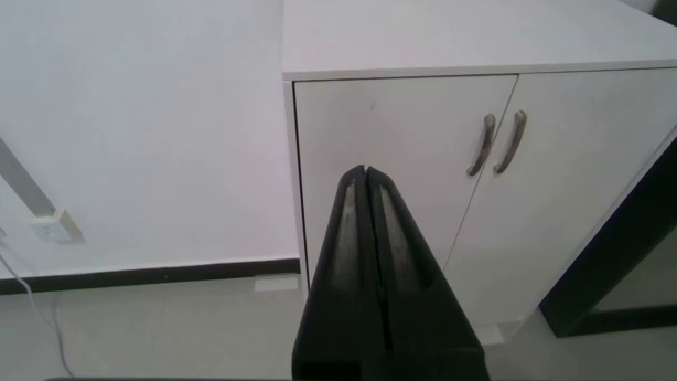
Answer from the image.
Input: What's the range from the camera to the spot at pixel (423, 168) in millimeters? Reply in plain English.
Output: About 439 mm.
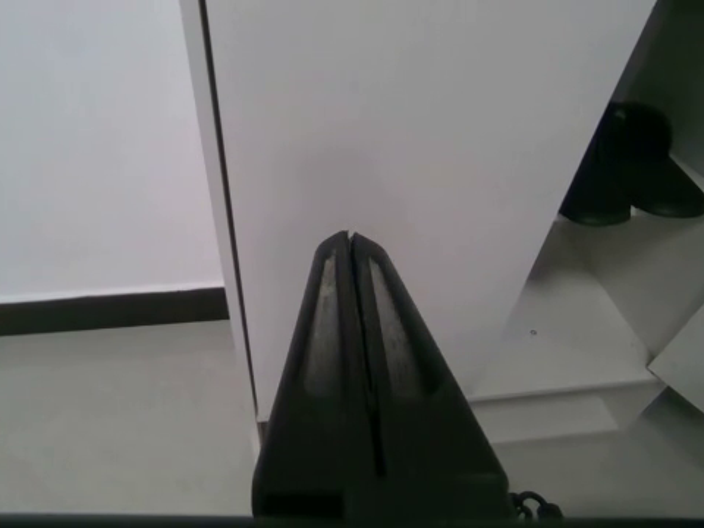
Input: What's the range from the camera to the spot at pixel (209, 210) in millimeters? Reply in plain English.
Output: About 603 mm.
